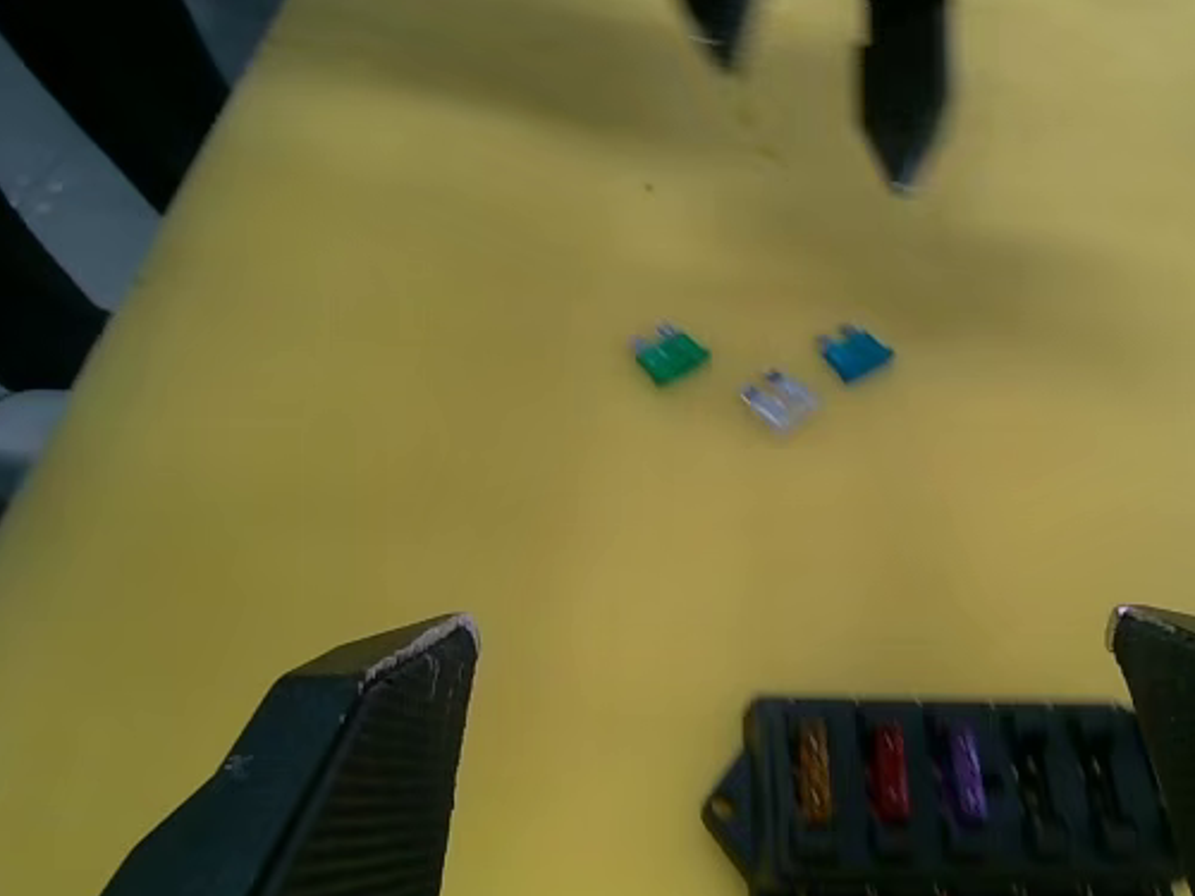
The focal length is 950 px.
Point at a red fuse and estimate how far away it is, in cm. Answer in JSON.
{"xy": [890, 761], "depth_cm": 18.2}
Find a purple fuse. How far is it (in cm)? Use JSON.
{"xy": [969, 796], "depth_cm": 17.9}
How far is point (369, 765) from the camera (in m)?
0.072
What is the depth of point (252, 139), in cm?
27.7
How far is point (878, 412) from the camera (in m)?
0.260
